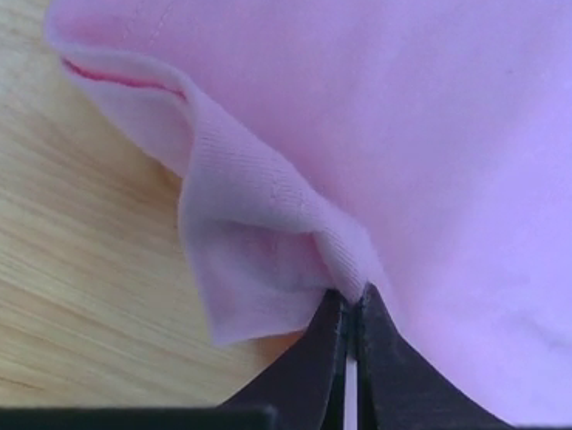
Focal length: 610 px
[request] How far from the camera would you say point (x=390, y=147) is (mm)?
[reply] Estimated at 177 millimeters.
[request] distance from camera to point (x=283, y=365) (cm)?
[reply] Somewhere near 9.4 centimeters.
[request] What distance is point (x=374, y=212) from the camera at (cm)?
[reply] That's 18.5 centimeters.
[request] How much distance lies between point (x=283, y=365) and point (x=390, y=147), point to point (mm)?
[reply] It's about 99 millimeters.
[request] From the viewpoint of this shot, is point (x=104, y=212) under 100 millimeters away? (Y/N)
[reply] N
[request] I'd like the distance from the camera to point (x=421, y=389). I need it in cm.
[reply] Point (x=421, y=389) sits about 8.3 centimeters away.
